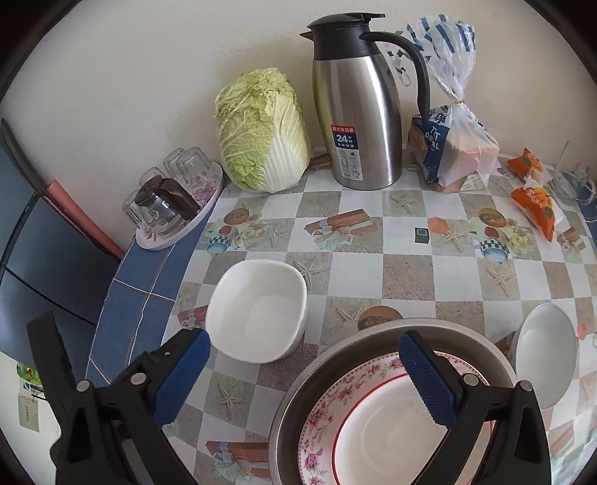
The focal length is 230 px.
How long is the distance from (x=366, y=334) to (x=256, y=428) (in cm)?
17.2

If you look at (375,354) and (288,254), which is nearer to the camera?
(375,354)

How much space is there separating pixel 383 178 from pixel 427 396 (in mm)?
327

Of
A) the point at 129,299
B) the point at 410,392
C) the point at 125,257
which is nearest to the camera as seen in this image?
the point at 410,392

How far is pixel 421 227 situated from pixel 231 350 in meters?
0.284

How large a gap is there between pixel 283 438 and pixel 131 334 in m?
0.360

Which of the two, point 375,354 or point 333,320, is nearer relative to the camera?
point 375,354

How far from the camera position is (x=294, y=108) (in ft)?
0.898

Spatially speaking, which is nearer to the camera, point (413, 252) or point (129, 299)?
point (413, 252)

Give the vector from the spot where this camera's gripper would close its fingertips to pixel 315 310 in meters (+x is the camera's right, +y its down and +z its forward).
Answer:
(0.014, 0.021, 0.143)

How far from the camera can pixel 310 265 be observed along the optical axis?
30.6cm

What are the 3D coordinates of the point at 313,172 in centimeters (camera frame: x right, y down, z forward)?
(2.0, -17.2, 41.0)

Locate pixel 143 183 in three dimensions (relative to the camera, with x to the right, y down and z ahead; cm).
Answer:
(-40.1, -20.0, 45.2)

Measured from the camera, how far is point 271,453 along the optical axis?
5.77 inches

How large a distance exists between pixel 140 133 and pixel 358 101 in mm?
587

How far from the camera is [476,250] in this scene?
244 mm

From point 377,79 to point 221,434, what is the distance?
0.489 m

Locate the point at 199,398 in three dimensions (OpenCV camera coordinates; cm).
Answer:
(-13.9, 18.2, 24.6)

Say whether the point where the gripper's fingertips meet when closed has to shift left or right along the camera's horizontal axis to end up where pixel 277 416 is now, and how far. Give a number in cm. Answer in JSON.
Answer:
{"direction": "left", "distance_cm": 2.3}

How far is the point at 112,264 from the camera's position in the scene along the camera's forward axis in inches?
42.32

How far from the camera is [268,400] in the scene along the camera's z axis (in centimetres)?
22.9

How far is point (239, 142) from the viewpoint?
0.284 meters

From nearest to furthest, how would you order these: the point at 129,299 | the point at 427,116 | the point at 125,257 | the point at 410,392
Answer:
the point at 410,392 < the point at 427,116 < the point at 129,299 < the point at 125,257

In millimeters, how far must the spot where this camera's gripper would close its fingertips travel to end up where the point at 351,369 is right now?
84

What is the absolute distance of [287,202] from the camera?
1.250 ft

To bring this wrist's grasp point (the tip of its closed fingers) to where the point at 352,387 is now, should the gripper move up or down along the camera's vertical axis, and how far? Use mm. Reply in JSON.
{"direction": "down", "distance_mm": 73}

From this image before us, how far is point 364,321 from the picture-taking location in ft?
0.817
